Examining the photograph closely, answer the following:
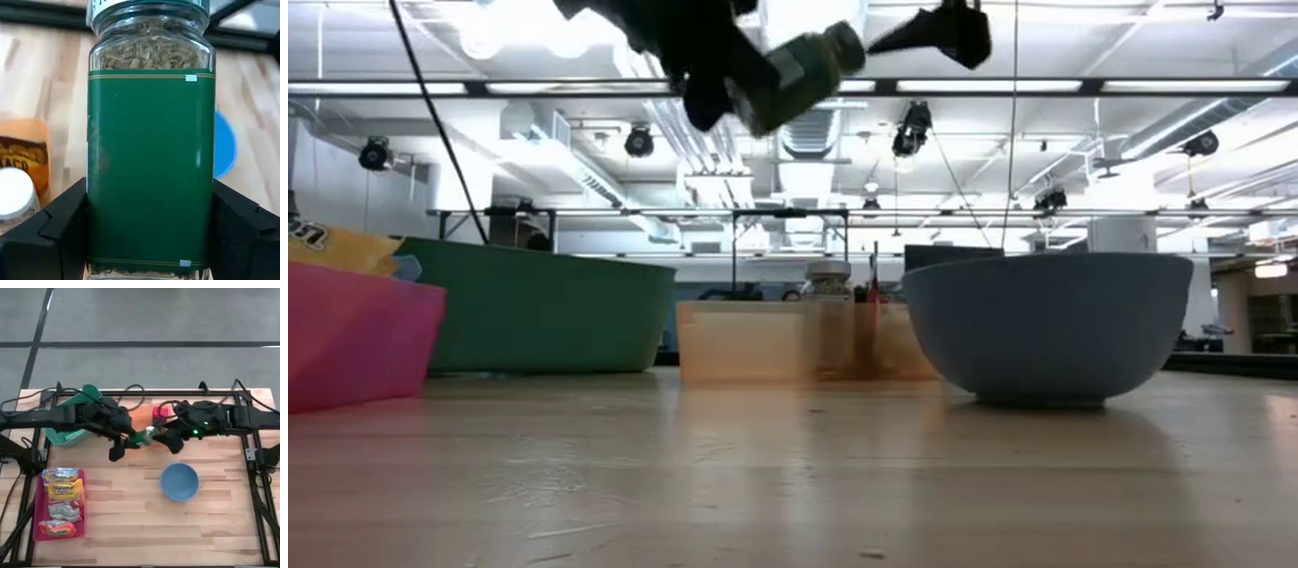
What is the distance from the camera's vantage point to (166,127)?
80 millimetres

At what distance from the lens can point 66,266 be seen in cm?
6.4

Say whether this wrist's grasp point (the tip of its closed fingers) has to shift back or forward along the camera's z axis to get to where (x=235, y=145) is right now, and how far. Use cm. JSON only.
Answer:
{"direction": "forward", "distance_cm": 24.2}

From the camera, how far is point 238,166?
424mm

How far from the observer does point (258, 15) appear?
0.722m

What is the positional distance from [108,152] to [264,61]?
64.3 cm

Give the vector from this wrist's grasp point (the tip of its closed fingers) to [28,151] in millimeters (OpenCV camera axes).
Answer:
(-113, -9, 136)

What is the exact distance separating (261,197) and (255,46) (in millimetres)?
392

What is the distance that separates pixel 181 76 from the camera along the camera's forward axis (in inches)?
3.15

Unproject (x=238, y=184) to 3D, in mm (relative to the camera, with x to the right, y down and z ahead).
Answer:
(151, 68, 404)

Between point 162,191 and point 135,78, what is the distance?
37mm

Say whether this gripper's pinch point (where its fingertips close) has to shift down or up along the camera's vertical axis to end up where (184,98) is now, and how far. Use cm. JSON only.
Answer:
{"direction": "up", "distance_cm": 3.3}

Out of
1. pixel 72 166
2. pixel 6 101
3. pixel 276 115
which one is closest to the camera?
pixel 72 166

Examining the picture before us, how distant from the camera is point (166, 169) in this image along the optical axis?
80 millimetres

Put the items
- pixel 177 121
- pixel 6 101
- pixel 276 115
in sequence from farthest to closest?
1. pixel 276 115
2. pixel 6 101
3. pixel 177 121

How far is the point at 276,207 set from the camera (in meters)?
0.394

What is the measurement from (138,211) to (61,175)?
29.1 cm

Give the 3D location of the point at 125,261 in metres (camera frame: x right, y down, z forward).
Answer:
(-0.005, 0.039, 0.081)

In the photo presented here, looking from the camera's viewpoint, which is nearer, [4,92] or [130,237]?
[130,237]

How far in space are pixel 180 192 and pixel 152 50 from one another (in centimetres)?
4.6

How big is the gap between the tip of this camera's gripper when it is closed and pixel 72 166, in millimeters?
270

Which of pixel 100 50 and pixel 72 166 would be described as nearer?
pixel 100 50

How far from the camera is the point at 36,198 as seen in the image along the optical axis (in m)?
0.238

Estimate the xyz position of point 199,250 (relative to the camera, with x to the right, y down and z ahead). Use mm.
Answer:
(19, 35, 81)

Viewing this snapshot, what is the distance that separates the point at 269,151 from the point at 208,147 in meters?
0.426

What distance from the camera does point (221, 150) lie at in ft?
1.187

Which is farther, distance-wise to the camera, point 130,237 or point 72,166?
point 72,166
